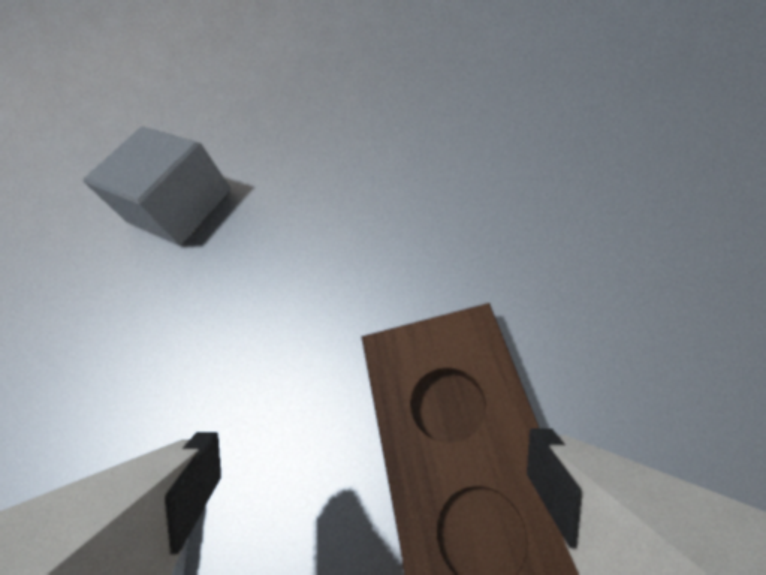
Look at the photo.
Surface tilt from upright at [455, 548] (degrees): 90°
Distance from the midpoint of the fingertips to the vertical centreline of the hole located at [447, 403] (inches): 1 inch
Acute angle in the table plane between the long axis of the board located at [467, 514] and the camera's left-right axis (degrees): 79°
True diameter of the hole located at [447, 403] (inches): 1 inch
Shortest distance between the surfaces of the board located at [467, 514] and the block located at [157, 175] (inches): 4 inches
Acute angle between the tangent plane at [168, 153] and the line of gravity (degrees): 90°
